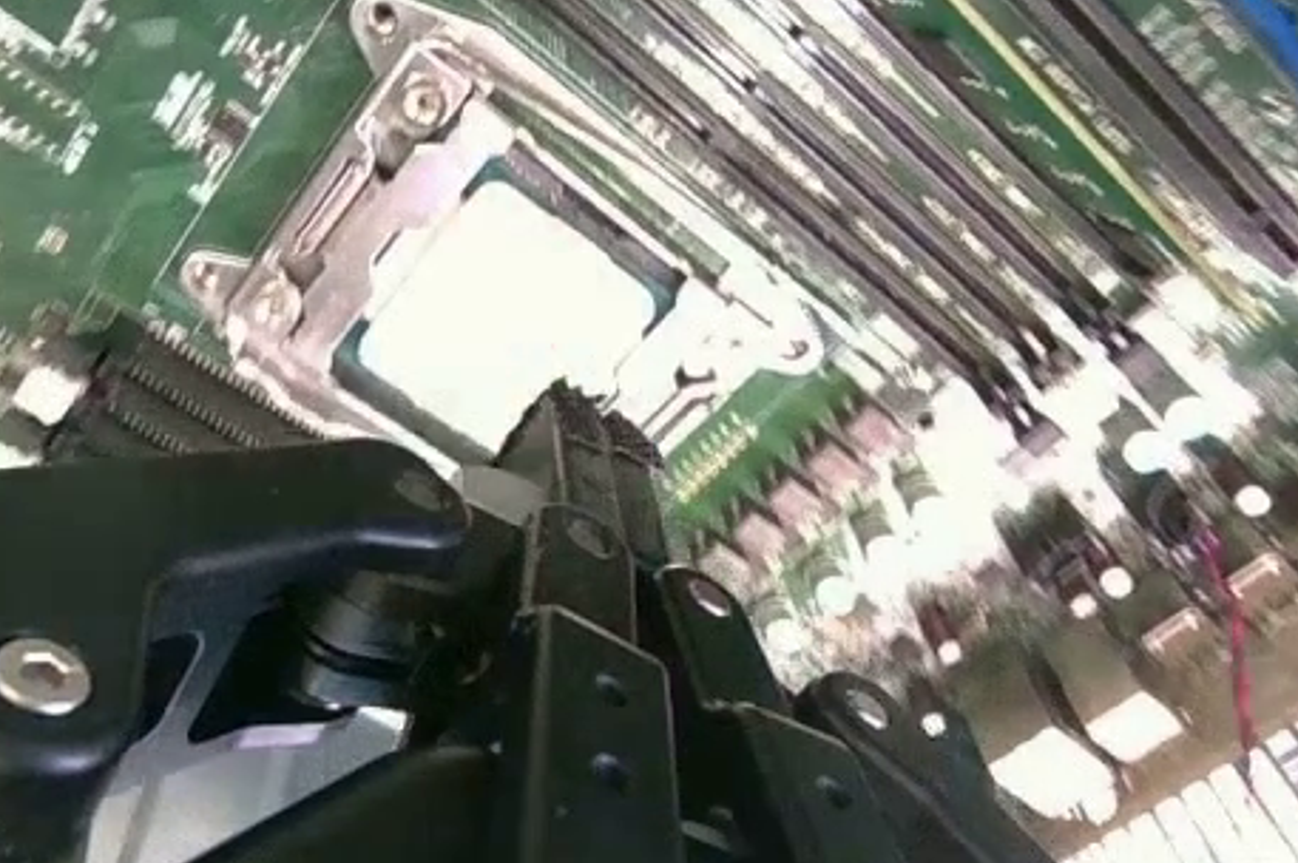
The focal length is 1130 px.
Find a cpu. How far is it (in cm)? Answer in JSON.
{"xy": [501, 302], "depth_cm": 19.9}
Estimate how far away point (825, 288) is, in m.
0.20
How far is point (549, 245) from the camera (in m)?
0.19
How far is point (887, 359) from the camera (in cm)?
21.2
